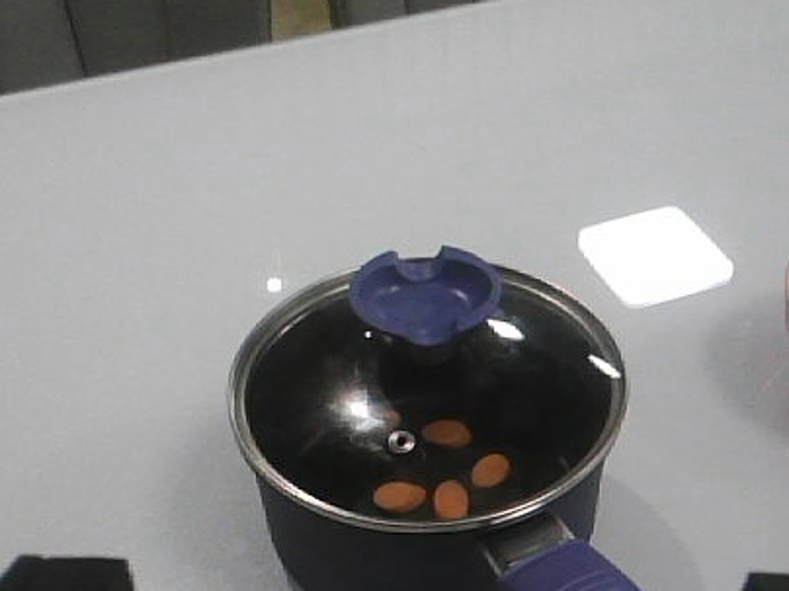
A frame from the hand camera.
So how long's the lid, in cm? Format: JSON
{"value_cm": 17.1}
